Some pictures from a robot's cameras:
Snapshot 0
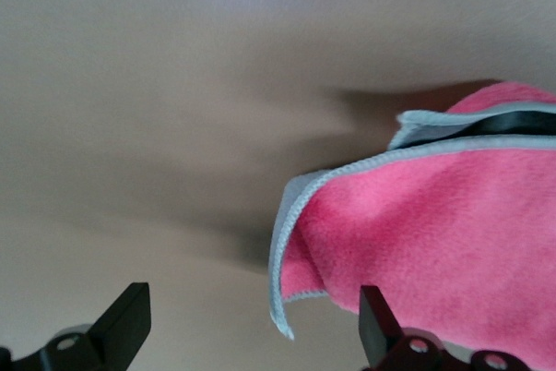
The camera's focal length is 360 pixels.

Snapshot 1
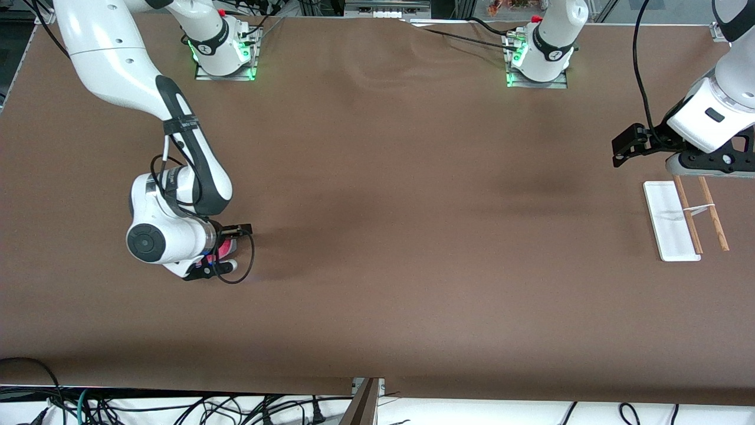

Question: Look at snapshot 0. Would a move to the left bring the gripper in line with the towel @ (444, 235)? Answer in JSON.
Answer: {"estimate": false}

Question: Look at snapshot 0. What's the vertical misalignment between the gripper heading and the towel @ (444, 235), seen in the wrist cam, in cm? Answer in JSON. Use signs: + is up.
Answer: {"up_cm": 2.5}

